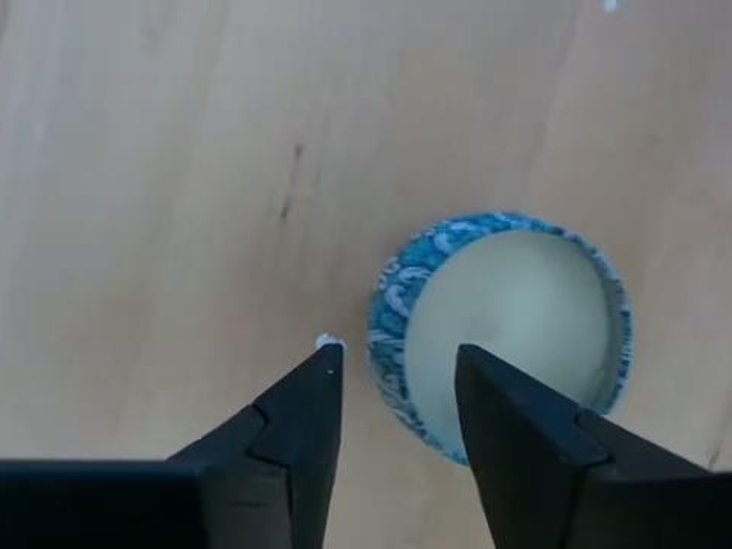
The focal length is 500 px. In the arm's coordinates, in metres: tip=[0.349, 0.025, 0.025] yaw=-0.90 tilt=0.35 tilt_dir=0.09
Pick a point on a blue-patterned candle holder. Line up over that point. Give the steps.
Blue-patterned candle holder: pixel (500, 336)
Where the gripper would land: (397, 365)
Offset right in the image ≈ 0.024 m
Offset up in the image ≈ 0.005 m
Image right, in the arm's axes = (cos(yaw), sin(yaw)) = (cos(-0.90), sin(-0.90)) = (0.622, -0.783)
Image up, in the arm's axes = (-sin(yaw), cos(yaw)) = (0.783, 0.622)
Move = offset right × image right + offset up × image up = 0.024 × (0.622, -0.783) + 0.005 × (0.783, 0.622) = (0.019, -0.016) m
New position = tip + move = (0.349, 0.025) + (0.019, -0.016) = (0.368, 0.009) m
Distance to move = √(0.019² + (-0.016)²) = 0.025 m
Lined up already (within 0.02 m)? 0.025 ≥ 0.02, so no
